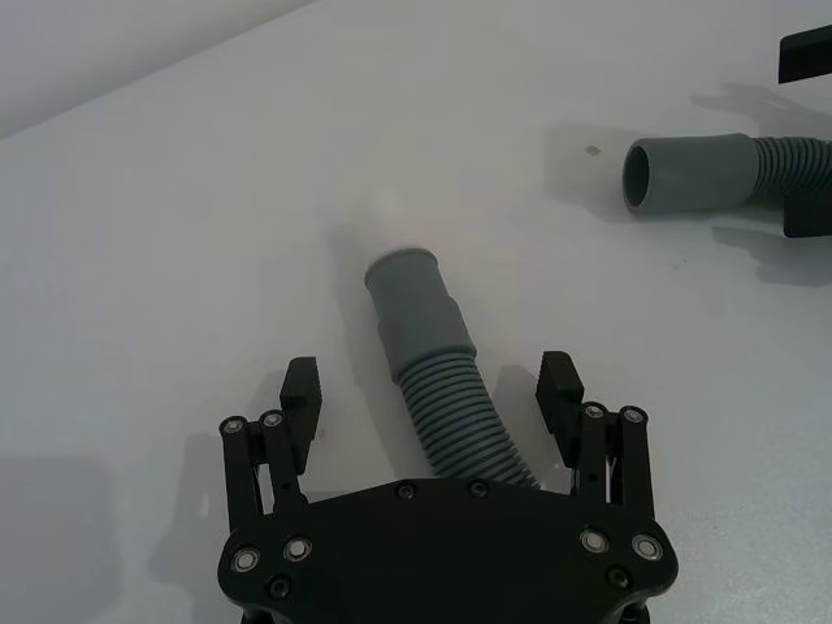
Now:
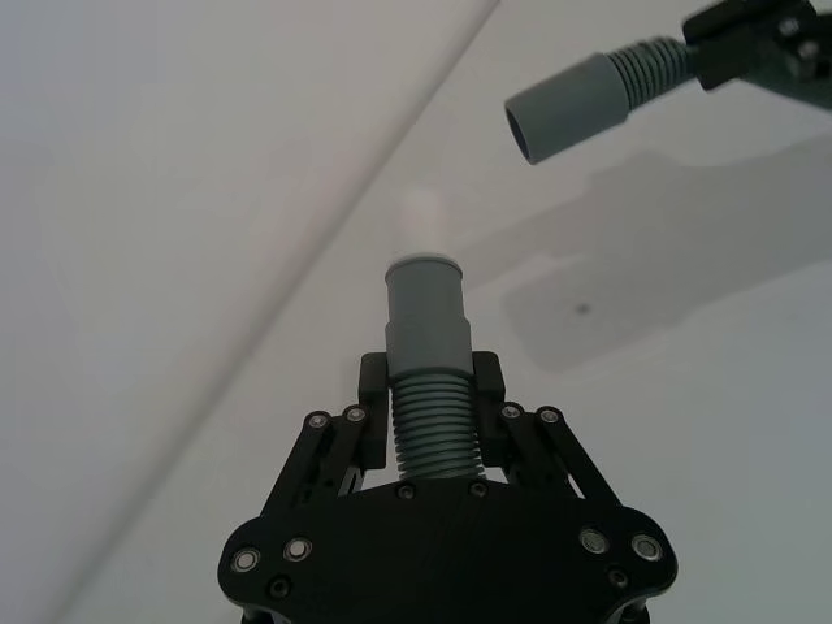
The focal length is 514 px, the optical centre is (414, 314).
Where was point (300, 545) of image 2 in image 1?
on the gripper
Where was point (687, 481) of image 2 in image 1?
[685, 341]
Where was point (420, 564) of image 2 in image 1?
on the gripper
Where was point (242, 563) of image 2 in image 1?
on the gripper
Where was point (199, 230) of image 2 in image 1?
out of view
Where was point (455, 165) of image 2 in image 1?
out of view
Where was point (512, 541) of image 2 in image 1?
on the gripper
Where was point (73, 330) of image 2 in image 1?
out of view
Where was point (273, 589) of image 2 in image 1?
on the gripper
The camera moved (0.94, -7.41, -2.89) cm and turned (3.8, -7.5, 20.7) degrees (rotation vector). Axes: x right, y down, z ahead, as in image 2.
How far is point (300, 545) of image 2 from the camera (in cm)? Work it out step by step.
Match in image 1: it moves with the camera, so can't triangulate
Depth ≈ 9.1 cm
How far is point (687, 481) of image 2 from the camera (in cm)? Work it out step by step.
Match in image 1: (685, 341)
Lens distortion: small
Without the rotation = (685, 341) rotated by (-3.8, 7.5, -20.7) degrees = (774, 260)
Disparity in y = 260 − 481 = -221 px
Pixels from centre = 260 − 314 = -54 px
Depth = (focal length × move down − pixels from centre × move ahead) / disparity = (514 × (-7.41) − (-54) × (-2.89)) / (-221) = (-3808.74 − 156.06) / (-221) = -3964.8 / (-221) = 17.9 cm
